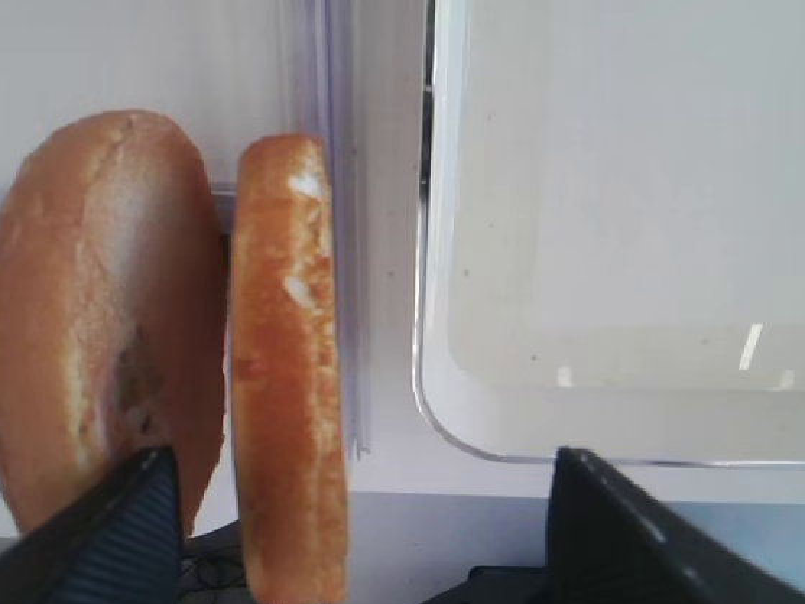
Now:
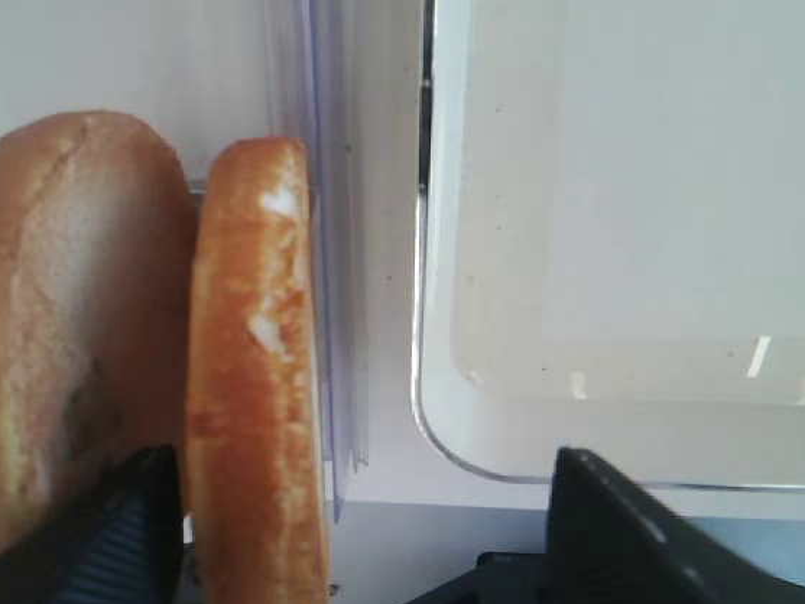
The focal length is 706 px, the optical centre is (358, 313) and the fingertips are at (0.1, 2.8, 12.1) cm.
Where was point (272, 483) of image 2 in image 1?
[306, 418]
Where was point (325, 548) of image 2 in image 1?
[348, 483]
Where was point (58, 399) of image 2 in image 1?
[111, 355]
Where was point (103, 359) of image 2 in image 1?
[145, 327]
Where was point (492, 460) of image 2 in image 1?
[489, 441]
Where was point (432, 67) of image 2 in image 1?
[433, 73]
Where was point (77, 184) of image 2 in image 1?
[125, 170]
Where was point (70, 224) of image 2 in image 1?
[119, 205]
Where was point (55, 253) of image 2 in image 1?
[108, 229]
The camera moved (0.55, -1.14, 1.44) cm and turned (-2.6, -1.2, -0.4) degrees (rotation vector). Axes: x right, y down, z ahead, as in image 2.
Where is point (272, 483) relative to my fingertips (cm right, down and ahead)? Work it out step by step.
Same point in image 1: (306, 418)
Lens distortion: small
With the camera's turn undone = (306, 418) rotated by (2.6, 1.2, 0.4) degrees = (320, 385)
Disparity in y = 385 - 483 = -98 px
Pixels from centre = 385 - 313 = 72 px
Depth = (focal length * move down - pixels from centre * move ahead) / disparity = (706 * (-1.14) - 72 * 1.44) / (-98) = (-804.84 - 103.68) / (-98) = -908.52 / (-98) = 9.3 cm
Right of the camera = (x - centre x) * depth / focal length = (272 - 358) * 9.3 / 706 = -1.1 cm
Down from the camera = (y - centre y) * depth / focal length = (483 - 313) * 9.3 / 706 = 2.2 cm
From the fingertips = (right, down, depth) - fingertips = (-1.1, 2.2, 9.3) - (0.1, 2.8, 12.1) = (-1.2, -0.6, -2.8) cm
If I closed now, would that point be between the fingertips? maybe
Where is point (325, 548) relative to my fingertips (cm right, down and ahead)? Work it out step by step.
Same point in image 1: (348, 483)
Lens distortion: small
With the camera's turn undone = (348, 483) rotated by (2.6, 1.2, 0.4) degrees = (362, 449)
Disparity in y = 449 - 548 = -99 px
Pixels from centre = 449 - 313 = 136 px
Depth = (focal length * move down - pixels from centre * move ahead) / disparity = (706 * (-1.14) - 136 * 1.44) / (-99) = (-804.84 - 195.84) / (-99) = -1000.68 / (-99) = 10.1 cm
Right of the camera = (x - centre x) * depth / focal length = (325 - 358) * 10.1 / 706 = -0.5 cm
Down from the camera = (y - centre y) * depth / focal length = (548 - 313) * 10.1 / 706 = 3.4 cm
From the fingertips = (right, down, depth) - fingertips = (-0.5, 3.4, 10.1) - (0.1, 2.8, 12.1) = (-0.6, 0.6, -2.0) cm
If I closed now, would that point be between the fingertips? yes
